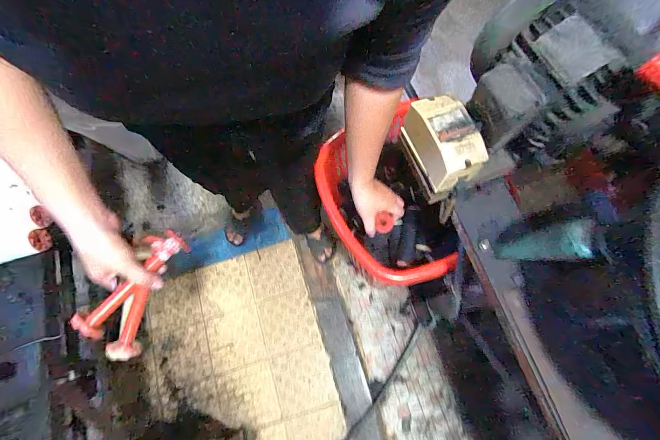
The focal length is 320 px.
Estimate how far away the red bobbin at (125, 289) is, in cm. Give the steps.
Opposite edges: (176, 233), (79, 333)
Actual size ≈ 18.4 cm
Size in the image = √((176 - 79)² + (333 - 233)²) = 139 px
Depth = focal length × actual size / size in the image = 320 × 18.4 / 139 = 42.4 cm
